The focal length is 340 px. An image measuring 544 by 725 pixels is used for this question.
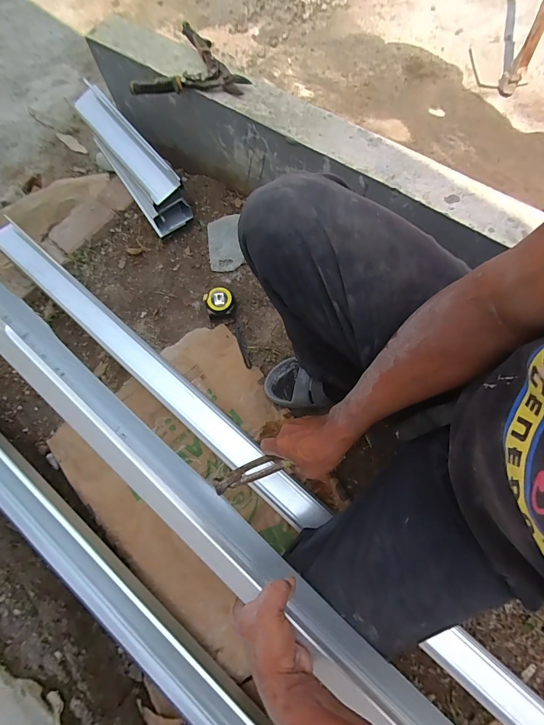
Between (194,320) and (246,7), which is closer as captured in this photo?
(194,320)

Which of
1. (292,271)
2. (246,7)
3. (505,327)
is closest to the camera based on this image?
(505,327)

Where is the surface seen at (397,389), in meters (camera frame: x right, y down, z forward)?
(0.138, 0.029, 0.376)

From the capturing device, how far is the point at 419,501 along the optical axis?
1.448ft

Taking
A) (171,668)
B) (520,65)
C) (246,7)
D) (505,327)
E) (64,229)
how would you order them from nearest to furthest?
(505,327) → (171,668) → (64,229) → (520,65) → (246,7)

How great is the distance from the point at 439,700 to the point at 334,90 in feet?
5.69

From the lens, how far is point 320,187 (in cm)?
36.2

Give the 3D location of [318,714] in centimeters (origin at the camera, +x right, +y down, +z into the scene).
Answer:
(4.4, 33.0, 32.1)

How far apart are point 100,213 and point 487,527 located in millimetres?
1062

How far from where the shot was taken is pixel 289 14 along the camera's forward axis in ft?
5.00

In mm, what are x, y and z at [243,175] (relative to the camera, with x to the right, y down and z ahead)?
(-68, -448, 821)

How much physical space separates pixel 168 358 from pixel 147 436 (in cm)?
31.0

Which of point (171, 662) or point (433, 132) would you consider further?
point (433, 132)

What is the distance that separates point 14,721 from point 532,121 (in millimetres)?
1849

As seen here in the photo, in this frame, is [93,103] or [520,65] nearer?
[93,103]

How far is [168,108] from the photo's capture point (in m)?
0.78

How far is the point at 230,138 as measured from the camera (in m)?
0.74

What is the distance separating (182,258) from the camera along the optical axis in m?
0.86

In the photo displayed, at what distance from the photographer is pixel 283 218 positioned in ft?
1.15

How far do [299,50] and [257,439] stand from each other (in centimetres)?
153.0

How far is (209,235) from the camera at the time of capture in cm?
86.2

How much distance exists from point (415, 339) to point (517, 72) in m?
1.35

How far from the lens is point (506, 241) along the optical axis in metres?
0.54
